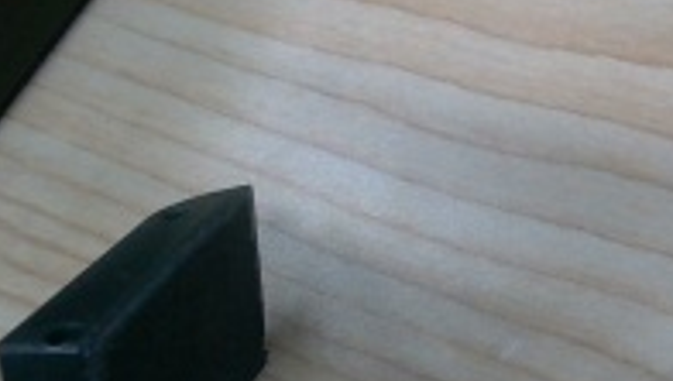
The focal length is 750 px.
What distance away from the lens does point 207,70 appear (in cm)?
12.9

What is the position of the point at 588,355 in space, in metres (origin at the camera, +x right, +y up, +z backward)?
(0.033, -0.022, -0.094)

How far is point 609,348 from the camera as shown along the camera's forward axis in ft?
0.31

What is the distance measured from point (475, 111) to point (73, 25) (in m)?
0.07

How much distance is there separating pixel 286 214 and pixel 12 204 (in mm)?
42

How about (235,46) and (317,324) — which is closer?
(317,324)

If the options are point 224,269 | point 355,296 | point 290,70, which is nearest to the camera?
point 224,269

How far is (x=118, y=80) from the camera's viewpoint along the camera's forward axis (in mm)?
131

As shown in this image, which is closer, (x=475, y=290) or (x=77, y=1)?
(x=475, y=290)

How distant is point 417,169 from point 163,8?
5.6 centimetres

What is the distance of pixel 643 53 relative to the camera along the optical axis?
115 mm

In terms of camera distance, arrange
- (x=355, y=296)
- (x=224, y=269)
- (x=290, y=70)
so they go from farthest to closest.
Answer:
1. (x=290, y=70)
2. (x=355, y=296)
3. (x=224, y=269)

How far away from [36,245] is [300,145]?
1.58 inches

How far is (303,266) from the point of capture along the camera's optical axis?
109 mm

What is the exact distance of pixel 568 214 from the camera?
0.10 metres

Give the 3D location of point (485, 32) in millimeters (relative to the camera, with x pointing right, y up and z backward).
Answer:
(25, 26, -123)

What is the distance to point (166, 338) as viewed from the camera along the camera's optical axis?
7.3 centimetres

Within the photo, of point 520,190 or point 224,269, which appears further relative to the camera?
point 520,190

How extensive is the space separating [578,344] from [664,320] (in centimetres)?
1.2

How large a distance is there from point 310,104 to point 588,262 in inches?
1.98

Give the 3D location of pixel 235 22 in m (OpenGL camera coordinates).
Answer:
(-0.016, 0.029, -0.133)

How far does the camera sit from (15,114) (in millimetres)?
131

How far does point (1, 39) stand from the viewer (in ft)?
0.41
